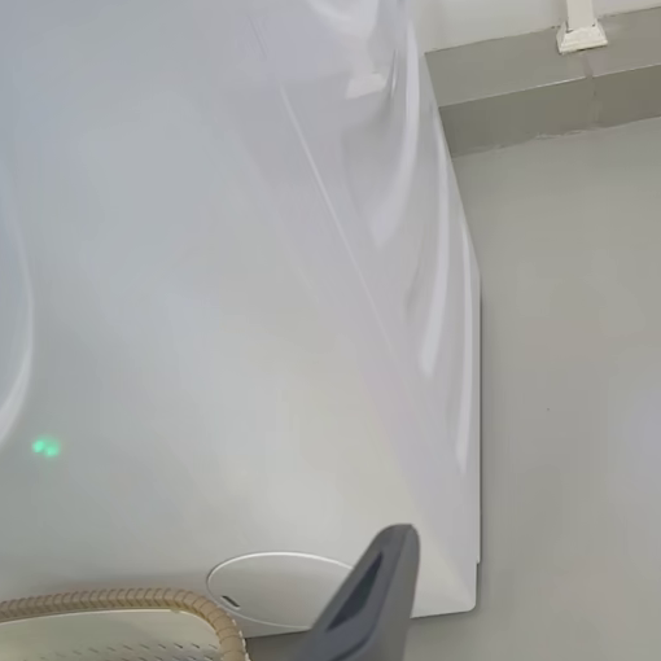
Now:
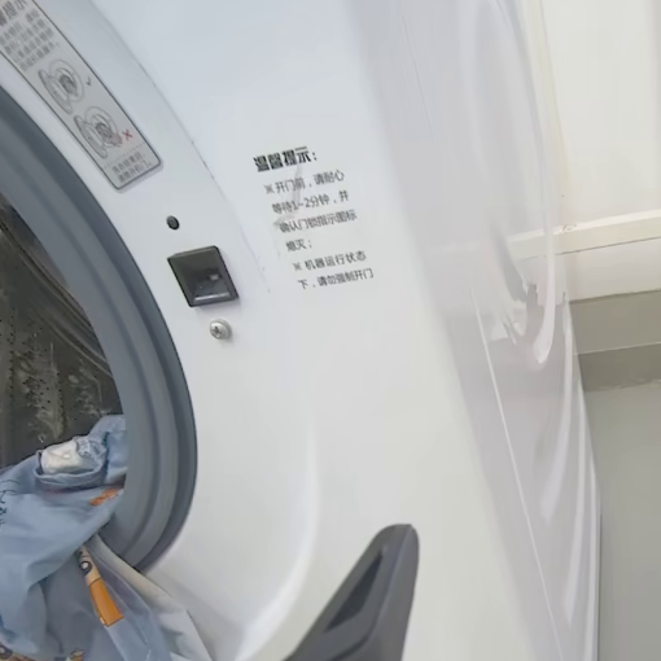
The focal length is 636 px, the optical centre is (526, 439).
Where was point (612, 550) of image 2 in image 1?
[494, 321]
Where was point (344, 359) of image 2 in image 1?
out of view
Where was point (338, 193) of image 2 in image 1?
out of view
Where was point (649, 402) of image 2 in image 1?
[533, 163]
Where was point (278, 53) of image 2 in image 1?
out of view
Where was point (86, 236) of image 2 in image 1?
out of view
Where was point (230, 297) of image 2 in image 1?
out of view
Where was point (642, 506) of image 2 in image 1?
[525, 273]
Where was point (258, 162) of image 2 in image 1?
out of view
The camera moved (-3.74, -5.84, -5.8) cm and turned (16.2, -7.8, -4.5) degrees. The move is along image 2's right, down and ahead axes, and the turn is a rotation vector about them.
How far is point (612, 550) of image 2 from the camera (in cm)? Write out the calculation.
Same point in image 1: (494, 321)
Lens distortion: small
Without the rotation = (494, 321) rotated by (-16.2, 7.8, 4.5) degrees = (583, 504)
Disparity in y = 504 − 550 = -46 px
Pixels from centre = 504 − 439 = 65 px
Depth = (focal length × move down − pixels from centre × move ahead) ÷ disparity = (636 × (-5.84) − 65 × (-5.8)) ÷ (-46) = (-3714.24 − (-377)) ÷ (-46) = -3337.24 ÷ (-46) = 72.5 cm
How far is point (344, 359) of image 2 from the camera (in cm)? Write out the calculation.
Same point in image 1: out of view, so can't triangulate
Depth ≈ 24.0 cm
